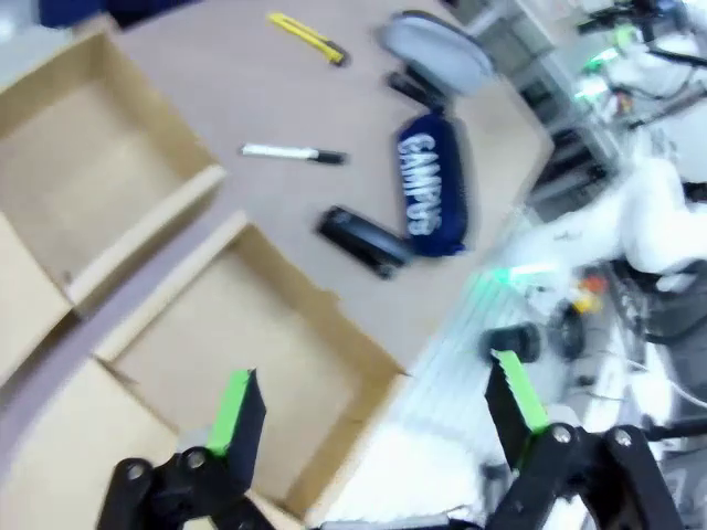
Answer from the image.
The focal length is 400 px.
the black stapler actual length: 11.3 cm
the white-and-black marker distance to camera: 49.7 cm
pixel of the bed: not in this picture
